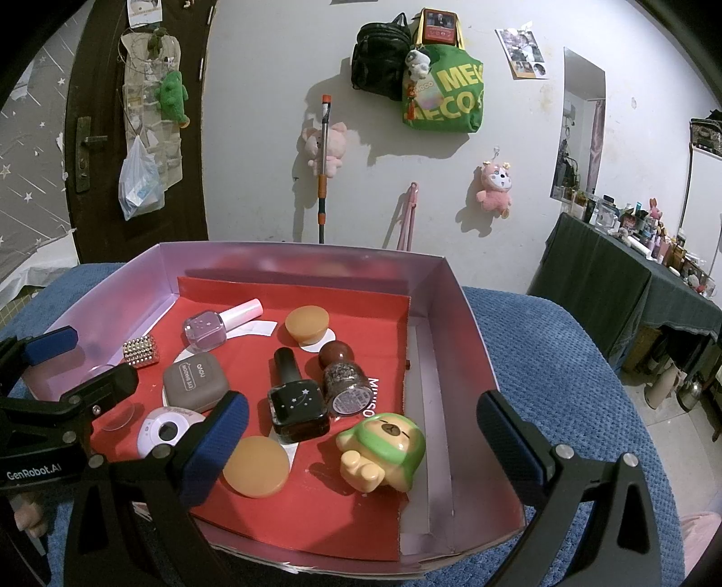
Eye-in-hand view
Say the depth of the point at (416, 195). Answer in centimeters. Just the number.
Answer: 113.0
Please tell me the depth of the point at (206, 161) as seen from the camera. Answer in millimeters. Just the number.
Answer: 1098
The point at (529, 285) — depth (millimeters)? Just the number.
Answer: 1324
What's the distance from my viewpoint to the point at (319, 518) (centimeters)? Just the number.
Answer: 11.6
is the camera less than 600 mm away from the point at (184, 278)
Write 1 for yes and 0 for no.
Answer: 1
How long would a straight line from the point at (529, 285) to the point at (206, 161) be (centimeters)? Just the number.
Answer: 184.3
